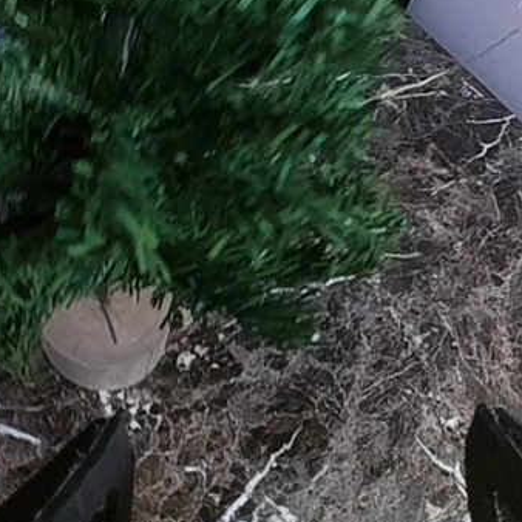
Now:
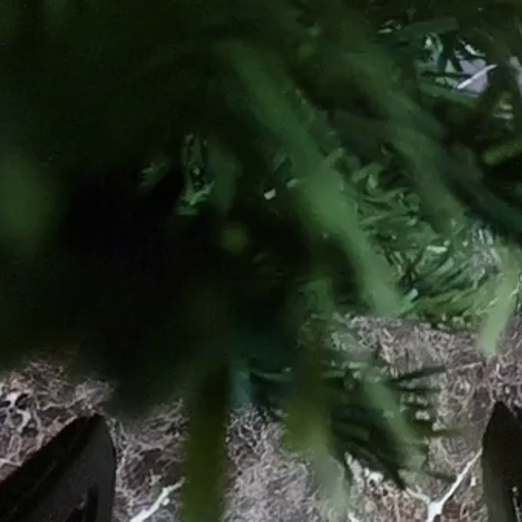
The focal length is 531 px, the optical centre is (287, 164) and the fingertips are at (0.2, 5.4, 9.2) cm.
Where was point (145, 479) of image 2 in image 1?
[256, 449]
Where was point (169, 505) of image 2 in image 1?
[277, 467]
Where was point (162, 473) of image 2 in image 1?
[268, 443]
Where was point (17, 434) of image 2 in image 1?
[155, 432]
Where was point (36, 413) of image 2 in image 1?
[166, 415]
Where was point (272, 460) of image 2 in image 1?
[356, 422]
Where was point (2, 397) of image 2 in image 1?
[139, 409]
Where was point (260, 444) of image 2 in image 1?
[344, 410]
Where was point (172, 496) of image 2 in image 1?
[278, 460]
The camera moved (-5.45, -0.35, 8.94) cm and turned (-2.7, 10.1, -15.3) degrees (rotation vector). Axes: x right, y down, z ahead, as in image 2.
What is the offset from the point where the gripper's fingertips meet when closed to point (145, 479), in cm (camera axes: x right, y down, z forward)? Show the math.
Match in image 1: (256, 449)
Lens distortion: too large to triangulate
Depth by eye ≈ 24.1 cm
Right of the camera ≈ -7.5 cm
Down from the camera ≈ 16.7 cm
From the fingertips = (right, down, depth) − fingertips = (-7.5, 16.7, 24.1) − (0.2, 5.4, 9.2) = (-7.7, 11.3, 14.9) cm
Between the fingers? no
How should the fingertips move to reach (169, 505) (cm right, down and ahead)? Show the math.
Match in image 1: (277, 467)
Lens distortion: too large to triangulate
Depth by eye ≈ 23.9 cm
Right of the camera ≈ -6.4 cm
Down from the camera ≈ 18.3 cm
From the fingertips = (right, down, depth) − fingertips = (-6.4, 18.3, 23.9) − (0.2, 5.4, 9.2) = (-6.6, 12.9, 14.7) cm
Between the fingers? no
